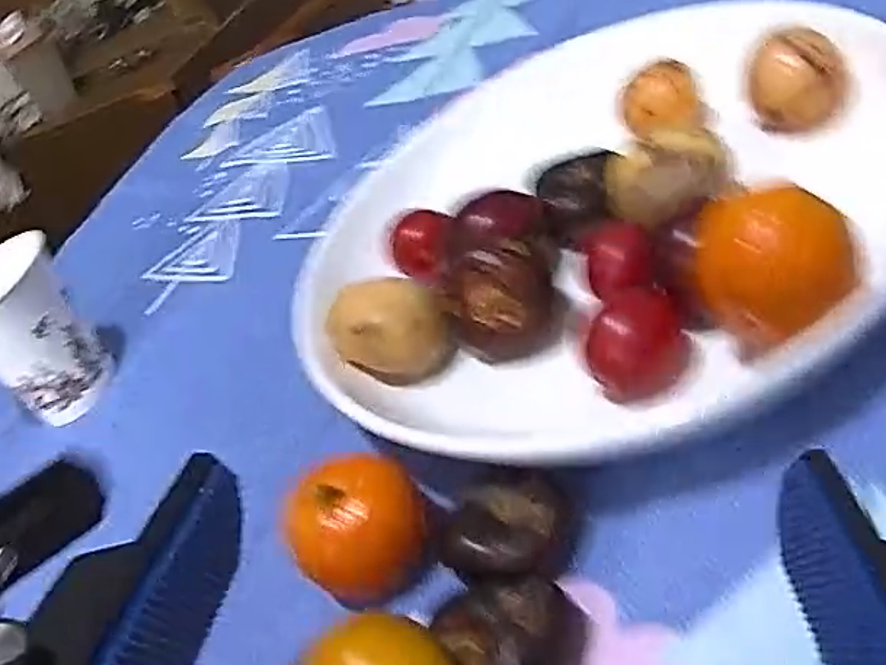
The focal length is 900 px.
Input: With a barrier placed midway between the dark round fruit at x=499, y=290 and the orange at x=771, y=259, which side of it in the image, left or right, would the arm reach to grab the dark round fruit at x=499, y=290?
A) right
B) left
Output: B
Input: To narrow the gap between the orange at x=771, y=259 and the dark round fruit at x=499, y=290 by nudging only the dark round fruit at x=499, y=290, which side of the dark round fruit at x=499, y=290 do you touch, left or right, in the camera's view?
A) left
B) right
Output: A
